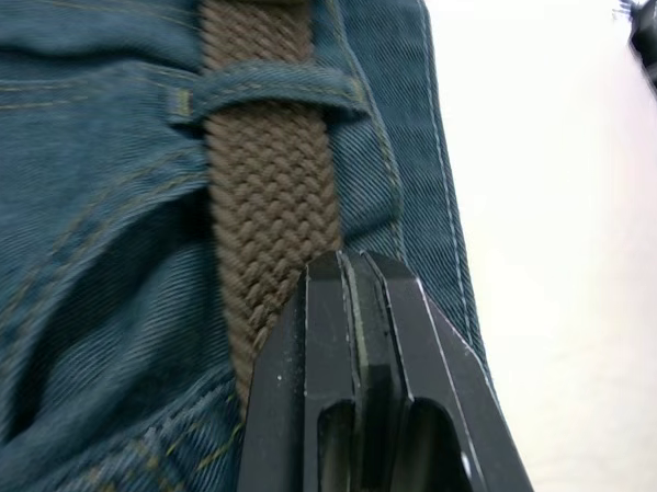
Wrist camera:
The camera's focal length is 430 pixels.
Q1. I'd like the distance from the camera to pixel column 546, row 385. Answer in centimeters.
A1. 12.6

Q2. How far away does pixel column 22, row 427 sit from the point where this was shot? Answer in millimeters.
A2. 73

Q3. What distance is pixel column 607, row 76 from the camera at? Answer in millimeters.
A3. 204

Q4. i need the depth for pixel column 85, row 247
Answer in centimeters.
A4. 8.3

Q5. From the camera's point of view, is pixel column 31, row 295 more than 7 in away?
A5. No

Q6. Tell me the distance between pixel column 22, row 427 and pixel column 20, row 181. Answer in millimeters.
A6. 52

